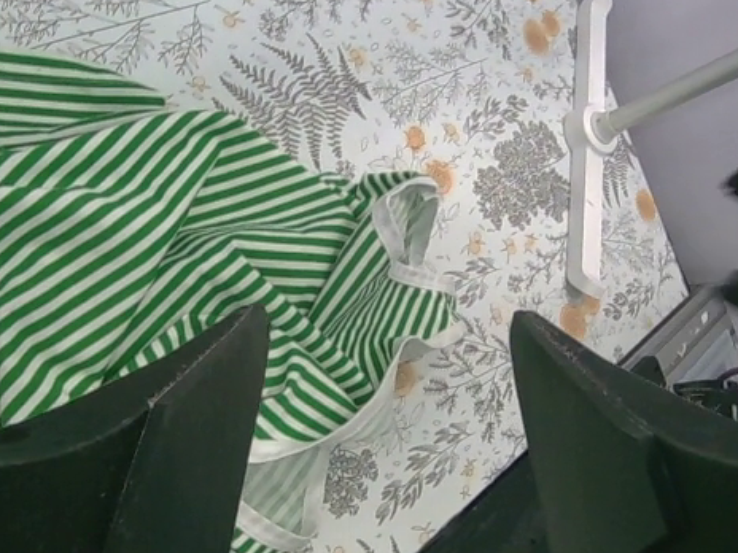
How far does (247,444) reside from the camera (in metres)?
0.136

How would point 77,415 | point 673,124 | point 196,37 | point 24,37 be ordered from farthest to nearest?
1. point 673,124
2. point 196,37
3. point 24,37
4. point 77,415

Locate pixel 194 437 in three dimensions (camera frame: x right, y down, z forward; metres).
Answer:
(-0.027, 0.025, 0.100)

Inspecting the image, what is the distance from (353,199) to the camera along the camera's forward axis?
417mm

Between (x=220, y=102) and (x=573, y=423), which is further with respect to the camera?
(x=220, y=102)

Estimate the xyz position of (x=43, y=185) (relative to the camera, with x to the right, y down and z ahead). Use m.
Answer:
(-0.156, -0.044, 0.303)

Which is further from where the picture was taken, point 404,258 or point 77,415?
point 404,258

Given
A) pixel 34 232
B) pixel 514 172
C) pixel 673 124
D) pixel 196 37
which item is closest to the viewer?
pixel 34 232

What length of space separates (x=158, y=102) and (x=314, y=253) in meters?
0.131

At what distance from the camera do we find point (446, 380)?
1.623 feet

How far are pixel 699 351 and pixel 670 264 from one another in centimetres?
11.0

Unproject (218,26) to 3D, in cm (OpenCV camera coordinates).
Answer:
(-10.4, -17.4, 42.8)

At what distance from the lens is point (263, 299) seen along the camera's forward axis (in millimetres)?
335

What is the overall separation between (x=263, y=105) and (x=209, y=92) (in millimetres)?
40

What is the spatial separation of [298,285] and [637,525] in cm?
30.1

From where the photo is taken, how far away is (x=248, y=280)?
33.1cm

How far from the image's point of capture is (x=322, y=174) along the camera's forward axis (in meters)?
0.457

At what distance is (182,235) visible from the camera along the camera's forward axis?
0.344 m

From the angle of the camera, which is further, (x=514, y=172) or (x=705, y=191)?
(x=705, y=191)

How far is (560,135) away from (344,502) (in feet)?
1.406

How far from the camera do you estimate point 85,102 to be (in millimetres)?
359

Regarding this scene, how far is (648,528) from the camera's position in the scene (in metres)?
0.071

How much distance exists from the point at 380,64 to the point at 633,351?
0.403 metres
